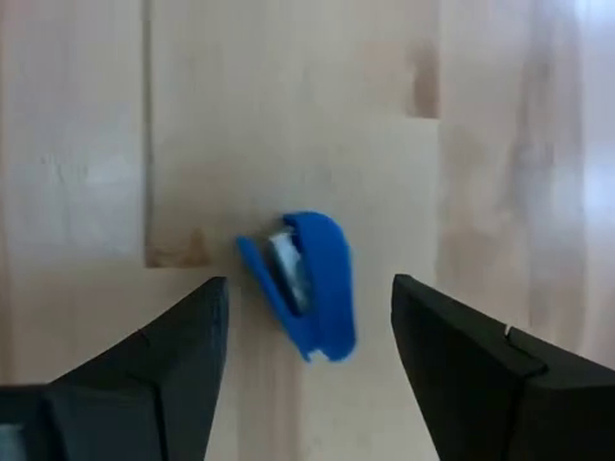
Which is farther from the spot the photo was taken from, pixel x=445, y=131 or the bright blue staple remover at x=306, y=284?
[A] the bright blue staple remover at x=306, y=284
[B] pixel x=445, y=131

[B]

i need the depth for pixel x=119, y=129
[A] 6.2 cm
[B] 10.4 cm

[B]

